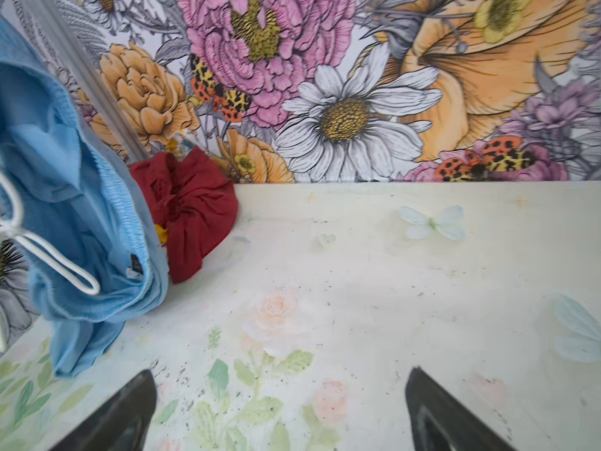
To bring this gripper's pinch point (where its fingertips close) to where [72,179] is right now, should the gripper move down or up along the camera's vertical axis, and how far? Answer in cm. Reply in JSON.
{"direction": "up", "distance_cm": 10.6}

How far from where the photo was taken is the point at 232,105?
1.936 ft

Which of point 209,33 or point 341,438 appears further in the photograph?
point 209,33

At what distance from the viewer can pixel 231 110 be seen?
0.60m

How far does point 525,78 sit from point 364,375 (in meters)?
0.48

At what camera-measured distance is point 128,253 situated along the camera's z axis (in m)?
0.34

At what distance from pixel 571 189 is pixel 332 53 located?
1.503 feet

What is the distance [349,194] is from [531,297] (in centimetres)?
33.0

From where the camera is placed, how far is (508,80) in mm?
432

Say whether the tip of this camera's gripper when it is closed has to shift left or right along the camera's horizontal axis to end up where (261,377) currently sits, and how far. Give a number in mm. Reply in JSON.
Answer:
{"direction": "left", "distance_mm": 47}

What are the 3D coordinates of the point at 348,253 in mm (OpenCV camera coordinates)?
(84, 49, 462)

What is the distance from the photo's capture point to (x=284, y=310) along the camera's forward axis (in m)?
0.41

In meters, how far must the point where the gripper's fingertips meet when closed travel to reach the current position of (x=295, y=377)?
0.28

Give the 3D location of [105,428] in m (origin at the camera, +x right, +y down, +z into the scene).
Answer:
(-0.051, 0.050, 0.059)

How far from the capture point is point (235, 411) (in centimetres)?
31.8

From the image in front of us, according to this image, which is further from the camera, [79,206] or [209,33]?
[209,33]

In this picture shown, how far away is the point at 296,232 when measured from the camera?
1.717ft

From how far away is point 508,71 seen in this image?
0.43 m

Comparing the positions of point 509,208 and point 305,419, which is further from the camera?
point 509,208

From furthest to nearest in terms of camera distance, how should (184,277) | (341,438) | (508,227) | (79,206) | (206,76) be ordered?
(206,76)
(184,277)
(508,227)
(79,206)
(341,438)

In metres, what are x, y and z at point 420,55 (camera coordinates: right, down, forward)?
(0.192, -0.257, 0.440)

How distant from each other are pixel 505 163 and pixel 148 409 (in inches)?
25.11

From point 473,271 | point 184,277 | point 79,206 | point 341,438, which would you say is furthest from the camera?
point 184,277

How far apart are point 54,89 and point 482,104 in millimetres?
594

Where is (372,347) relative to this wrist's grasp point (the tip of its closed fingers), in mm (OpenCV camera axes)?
(105, 101, 253)

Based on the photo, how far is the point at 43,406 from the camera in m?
0.36

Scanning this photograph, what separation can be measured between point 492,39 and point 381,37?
15.4 centimetres
